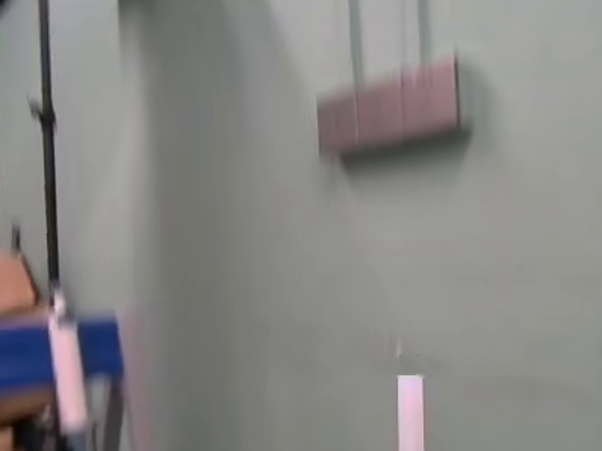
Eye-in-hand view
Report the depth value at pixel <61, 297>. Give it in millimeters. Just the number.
637
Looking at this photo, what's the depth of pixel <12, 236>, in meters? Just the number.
2.471
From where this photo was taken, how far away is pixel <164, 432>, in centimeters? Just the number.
141.2
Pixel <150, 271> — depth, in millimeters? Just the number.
1452
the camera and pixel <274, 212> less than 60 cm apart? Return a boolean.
false
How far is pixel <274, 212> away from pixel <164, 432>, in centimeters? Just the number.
67.1
